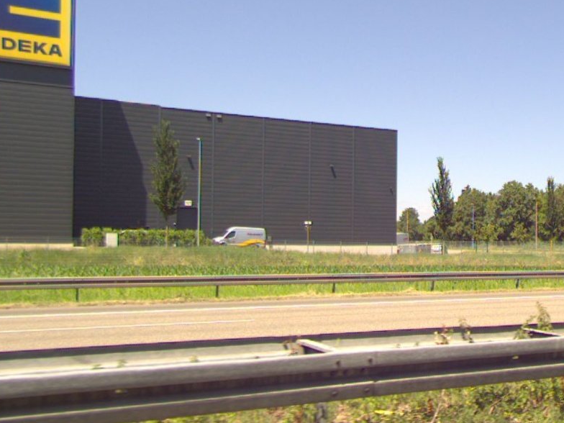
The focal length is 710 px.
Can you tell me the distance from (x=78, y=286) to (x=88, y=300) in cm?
522

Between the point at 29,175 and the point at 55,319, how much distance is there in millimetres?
61143

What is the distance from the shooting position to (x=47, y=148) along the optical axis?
73.8m

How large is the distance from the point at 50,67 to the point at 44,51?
1.53 metres

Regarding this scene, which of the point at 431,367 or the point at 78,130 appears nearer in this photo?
the point at 431,367

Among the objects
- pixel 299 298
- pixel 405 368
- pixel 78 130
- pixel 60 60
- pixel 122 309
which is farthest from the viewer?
pixel 78 130

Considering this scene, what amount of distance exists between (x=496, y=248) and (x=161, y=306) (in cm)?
5867

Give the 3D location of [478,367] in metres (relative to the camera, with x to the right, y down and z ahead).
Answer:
(1.35, 1.04, 4.70)

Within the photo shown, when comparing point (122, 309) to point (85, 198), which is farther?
point (85, 198)

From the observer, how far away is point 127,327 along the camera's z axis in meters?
13.3

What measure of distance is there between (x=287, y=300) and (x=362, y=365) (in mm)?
15589

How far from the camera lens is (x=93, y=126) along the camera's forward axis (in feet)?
265

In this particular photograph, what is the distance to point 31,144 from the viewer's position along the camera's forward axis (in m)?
73.3

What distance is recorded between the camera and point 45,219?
7355cm

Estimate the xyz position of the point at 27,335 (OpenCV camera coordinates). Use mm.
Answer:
(-3933, 1905, 12125)

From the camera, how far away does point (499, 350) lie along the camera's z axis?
473 cm

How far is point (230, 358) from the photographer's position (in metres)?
4.77

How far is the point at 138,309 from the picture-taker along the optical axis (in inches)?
691

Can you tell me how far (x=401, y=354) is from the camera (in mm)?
4456

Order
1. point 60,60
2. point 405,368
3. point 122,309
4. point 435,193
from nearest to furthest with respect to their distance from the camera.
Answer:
point 405,368
point 122,309
point 435,193
point 60,60

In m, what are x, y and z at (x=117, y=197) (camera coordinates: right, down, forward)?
(-17.26, -1.40, 81.42)

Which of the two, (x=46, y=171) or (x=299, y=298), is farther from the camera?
(x=46, y=171)

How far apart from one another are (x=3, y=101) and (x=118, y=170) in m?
13.4
